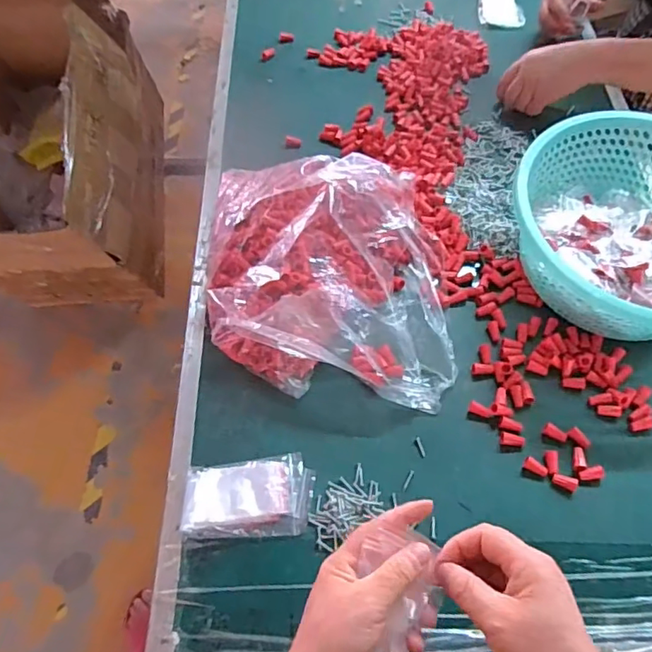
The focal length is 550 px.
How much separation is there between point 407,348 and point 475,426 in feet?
0.346

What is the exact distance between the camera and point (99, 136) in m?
1.225

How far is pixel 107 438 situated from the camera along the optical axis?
137.4 cm

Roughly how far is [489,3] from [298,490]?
0.861m

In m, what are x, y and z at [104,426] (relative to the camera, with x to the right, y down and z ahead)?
(-0.556, 0.254, 1.388)

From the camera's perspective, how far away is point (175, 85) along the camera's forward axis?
2.100 m

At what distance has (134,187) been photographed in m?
1.375

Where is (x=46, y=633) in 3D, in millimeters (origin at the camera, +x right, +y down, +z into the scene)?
(-586, 647, 1143)

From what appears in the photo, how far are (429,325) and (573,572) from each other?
0.272 m

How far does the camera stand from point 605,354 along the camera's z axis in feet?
1.887

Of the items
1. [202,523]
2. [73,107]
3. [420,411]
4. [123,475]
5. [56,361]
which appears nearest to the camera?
[202,523]

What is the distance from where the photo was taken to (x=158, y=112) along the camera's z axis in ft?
5.263

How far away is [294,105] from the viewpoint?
845 mm

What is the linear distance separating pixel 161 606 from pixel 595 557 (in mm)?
390

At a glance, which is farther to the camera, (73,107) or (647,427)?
(73,107)

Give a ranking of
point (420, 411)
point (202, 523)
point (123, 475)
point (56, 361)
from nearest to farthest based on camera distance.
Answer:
point (202, 523) < point (420, 411) < point (123, 475) < point (56, 361)

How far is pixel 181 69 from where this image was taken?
2.159m

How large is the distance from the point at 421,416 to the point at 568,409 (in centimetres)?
15.4

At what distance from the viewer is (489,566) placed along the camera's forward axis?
367 millimetres

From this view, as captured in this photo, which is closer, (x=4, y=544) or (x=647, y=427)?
(x=647, y=427)

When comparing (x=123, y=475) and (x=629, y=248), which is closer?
(x=629, y=248)

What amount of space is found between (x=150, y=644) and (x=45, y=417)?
3.692 ft

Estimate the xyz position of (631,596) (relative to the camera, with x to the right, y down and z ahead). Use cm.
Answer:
(26.9, 23.9, 46.4)
